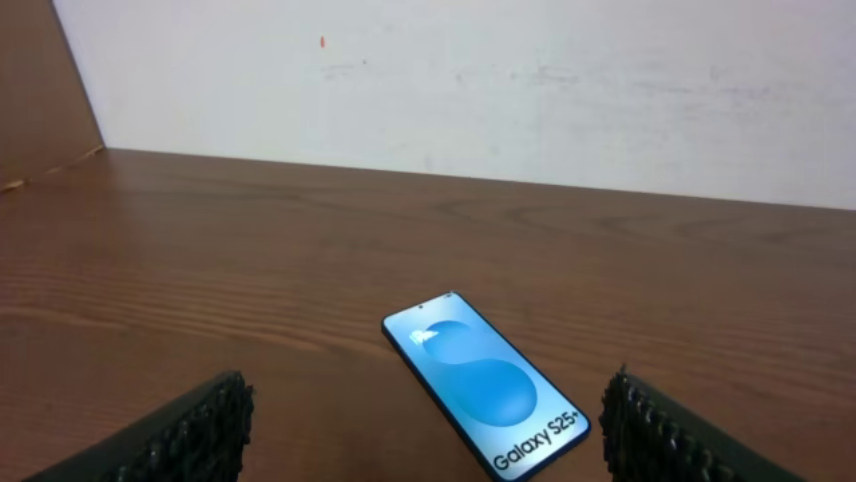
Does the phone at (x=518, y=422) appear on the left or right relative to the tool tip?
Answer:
Right.
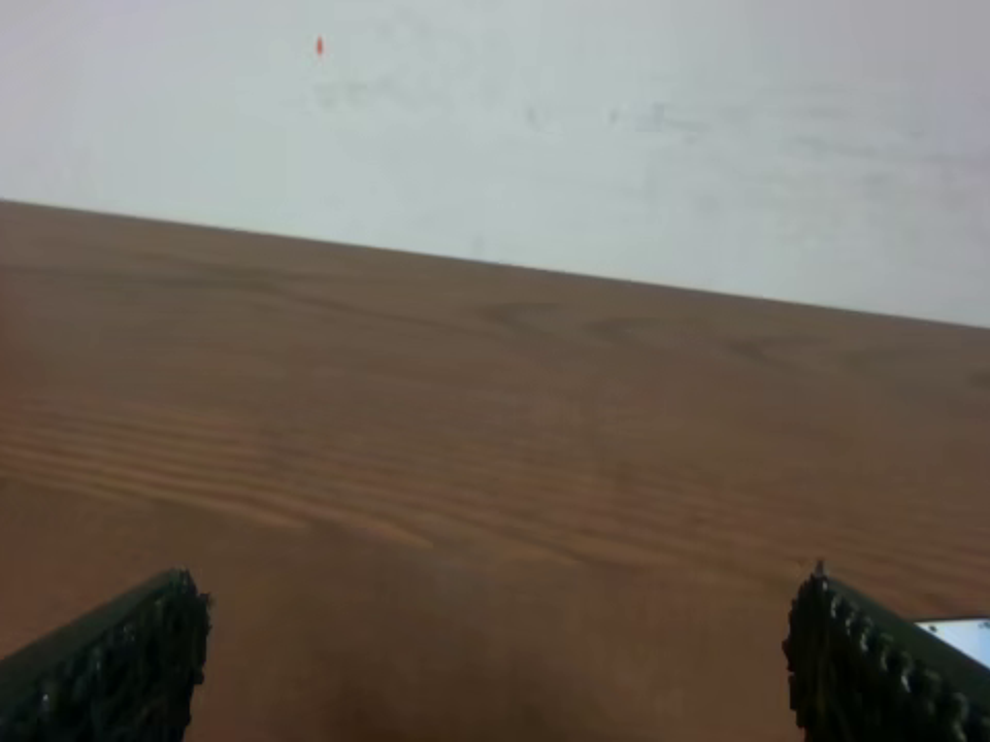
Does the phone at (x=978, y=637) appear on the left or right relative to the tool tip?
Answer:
Right.
